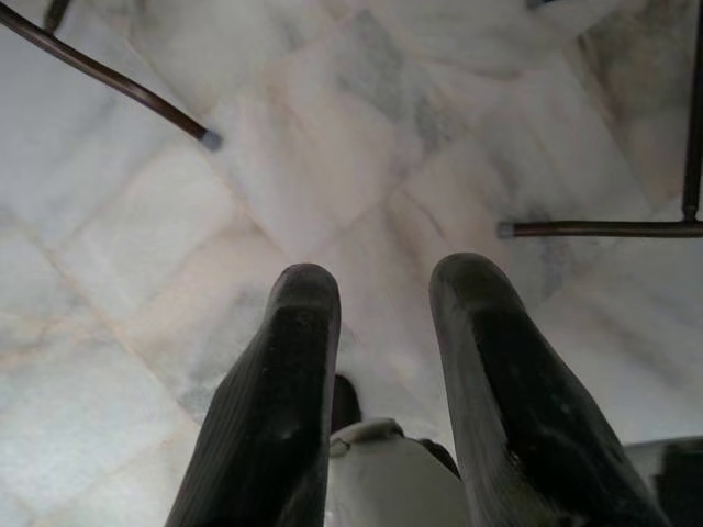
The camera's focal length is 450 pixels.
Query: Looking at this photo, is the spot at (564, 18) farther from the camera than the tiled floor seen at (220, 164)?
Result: Yes
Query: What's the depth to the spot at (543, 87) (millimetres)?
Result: 781
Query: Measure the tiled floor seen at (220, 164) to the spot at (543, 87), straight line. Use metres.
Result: 0.569
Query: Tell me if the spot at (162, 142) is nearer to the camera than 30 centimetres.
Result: No
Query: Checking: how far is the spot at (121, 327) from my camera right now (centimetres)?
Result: 63.1
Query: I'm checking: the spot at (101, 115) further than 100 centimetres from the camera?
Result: No
